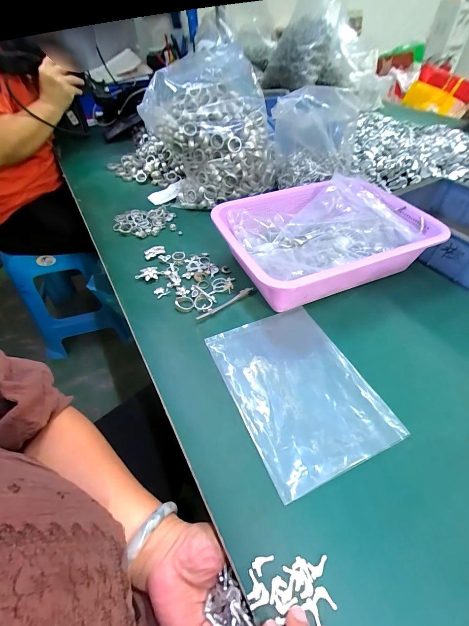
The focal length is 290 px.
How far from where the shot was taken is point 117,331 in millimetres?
1186

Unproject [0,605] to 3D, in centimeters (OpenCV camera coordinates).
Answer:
(-10.1, 12.6, 12.6)

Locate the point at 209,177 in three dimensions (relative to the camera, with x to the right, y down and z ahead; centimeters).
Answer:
(-4.8, -26.3, 56.9)

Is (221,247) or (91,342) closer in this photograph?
(221,247)

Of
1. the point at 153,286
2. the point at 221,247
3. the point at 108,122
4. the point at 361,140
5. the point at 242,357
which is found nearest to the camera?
the point at 242,357

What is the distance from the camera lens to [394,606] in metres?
0.21

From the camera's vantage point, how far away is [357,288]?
445 mm

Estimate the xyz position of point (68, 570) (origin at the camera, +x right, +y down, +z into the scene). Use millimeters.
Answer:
(-89, 138, 157)

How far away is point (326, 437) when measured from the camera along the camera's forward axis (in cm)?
29.2

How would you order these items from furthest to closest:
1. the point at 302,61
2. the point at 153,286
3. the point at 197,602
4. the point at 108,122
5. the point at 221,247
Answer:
the point at 302,61
the point at 108,122
the point at 221,247
the point at 153,286
the point at 197,602

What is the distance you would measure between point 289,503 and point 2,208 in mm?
1000

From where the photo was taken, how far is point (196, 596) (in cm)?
24.1

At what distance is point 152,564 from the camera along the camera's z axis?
0.25 meters

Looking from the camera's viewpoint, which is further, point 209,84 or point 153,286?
point 209,84

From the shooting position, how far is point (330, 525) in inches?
9.68

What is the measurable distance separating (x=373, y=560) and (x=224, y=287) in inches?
13.28

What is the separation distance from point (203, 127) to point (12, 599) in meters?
0.60

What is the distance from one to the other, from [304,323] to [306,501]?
0.21 metres

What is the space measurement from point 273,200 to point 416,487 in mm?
430

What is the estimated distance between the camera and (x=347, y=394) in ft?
1.06

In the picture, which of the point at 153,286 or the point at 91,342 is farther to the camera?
the point at 91,342

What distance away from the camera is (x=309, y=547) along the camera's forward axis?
0.774ft

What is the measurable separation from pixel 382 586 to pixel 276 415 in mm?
150
